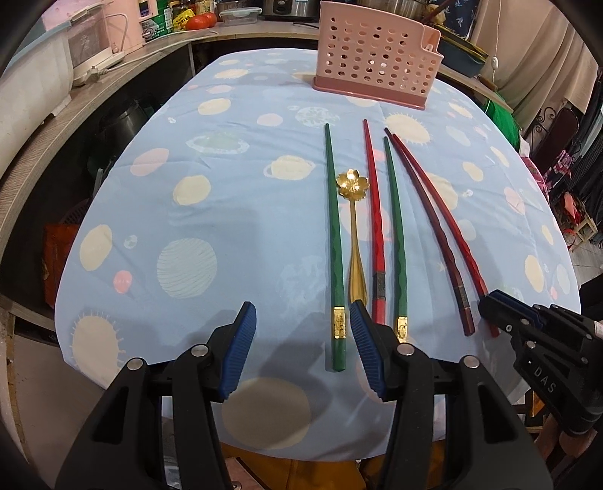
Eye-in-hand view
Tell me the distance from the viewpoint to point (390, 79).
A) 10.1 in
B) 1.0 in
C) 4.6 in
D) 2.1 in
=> A) 10.1 in
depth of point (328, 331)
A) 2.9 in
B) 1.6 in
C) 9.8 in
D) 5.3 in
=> D) 5.3 in
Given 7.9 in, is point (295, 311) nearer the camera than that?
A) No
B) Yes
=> B) Yes
